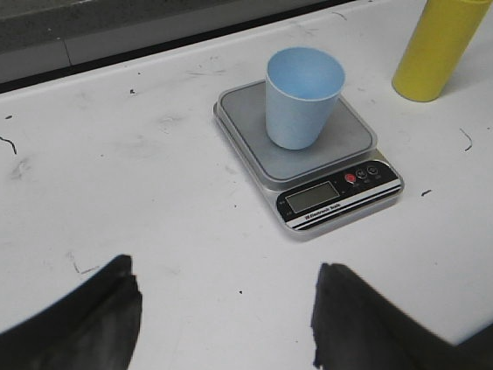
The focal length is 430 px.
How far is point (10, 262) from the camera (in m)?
0.405
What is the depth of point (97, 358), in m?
0.089
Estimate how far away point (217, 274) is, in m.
0.409
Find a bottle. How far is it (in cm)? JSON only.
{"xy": [436, 45], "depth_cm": 50.1}
